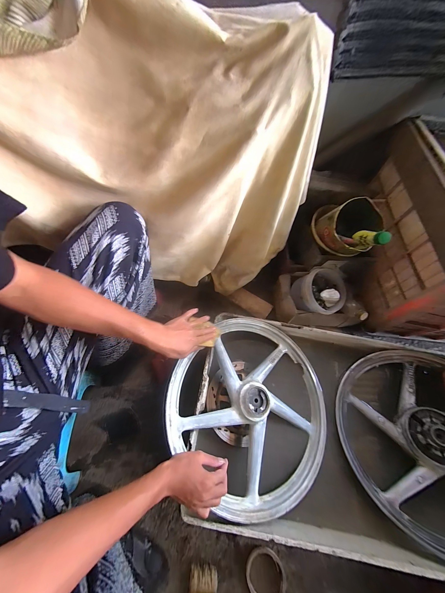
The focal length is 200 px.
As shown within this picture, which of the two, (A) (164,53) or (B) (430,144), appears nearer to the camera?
(A) (164,53)

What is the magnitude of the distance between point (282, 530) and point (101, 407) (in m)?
0.54

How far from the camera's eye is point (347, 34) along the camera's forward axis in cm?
53.0

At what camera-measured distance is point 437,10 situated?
19.86 inches

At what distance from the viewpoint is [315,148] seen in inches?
19.13

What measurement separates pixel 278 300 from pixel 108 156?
0.61 m

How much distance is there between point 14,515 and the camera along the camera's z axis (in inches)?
11.03

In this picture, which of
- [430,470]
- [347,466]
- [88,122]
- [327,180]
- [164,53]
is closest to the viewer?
[164,53]

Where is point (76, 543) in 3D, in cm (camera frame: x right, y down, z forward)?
(-16.8, 28.4, 23.5)

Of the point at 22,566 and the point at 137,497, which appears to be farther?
the point at 137,497

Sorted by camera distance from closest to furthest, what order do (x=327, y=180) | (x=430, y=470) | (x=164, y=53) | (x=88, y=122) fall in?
(x=164, y=53) → (x=88, y=122) → (x=430, y=470) → (x=327, y=180)

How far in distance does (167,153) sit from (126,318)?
0.34m

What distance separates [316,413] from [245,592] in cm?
41.2

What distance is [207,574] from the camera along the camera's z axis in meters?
0.44

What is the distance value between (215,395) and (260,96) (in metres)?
0.67

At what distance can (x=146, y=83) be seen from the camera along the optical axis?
1.218 ft

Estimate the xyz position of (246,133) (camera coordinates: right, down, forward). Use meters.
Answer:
(0.047, -0.312, 0.391)

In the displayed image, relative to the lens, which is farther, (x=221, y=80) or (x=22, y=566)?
(x=221, y=80)

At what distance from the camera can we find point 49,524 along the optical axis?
0.792ft

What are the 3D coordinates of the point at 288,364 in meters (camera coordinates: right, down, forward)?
(0.206, 0.213, 0.642)

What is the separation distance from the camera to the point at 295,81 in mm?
361

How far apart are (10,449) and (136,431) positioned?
1.023 feet

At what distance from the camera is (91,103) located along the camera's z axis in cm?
38.1
